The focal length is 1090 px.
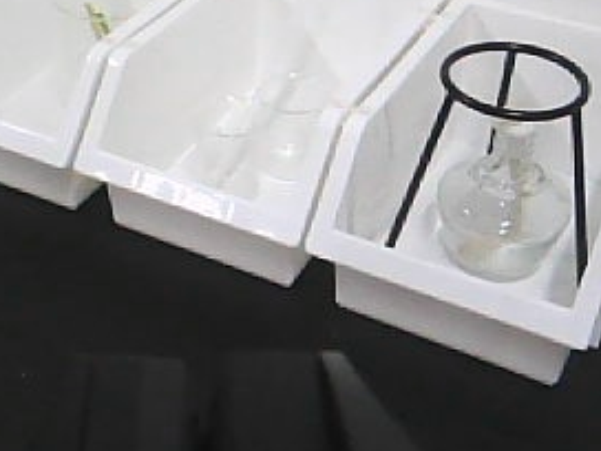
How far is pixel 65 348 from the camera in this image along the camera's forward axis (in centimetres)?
62.5

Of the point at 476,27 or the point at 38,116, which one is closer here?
the point at 476,27

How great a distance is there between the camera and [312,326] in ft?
2.122

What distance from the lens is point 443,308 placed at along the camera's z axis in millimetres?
616

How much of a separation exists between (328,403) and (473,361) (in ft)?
1.761

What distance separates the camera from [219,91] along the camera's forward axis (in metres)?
0.782

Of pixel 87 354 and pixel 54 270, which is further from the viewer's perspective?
pixel 54 270

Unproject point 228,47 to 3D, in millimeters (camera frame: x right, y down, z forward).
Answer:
(-51, -128, 779)

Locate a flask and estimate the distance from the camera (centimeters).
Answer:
(507,213), 67.8 centimeters

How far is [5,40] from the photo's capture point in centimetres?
79.2

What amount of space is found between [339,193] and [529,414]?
15.3 centimetres

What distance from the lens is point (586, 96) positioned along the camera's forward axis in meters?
0.615

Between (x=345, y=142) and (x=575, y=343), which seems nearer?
(x=575, y=343)

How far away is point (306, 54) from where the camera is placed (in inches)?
32.05

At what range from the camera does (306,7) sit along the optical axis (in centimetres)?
79.4

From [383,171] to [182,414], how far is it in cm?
56.2

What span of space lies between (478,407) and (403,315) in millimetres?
66

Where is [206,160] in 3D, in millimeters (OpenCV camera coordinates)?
(-65, -45, 759)
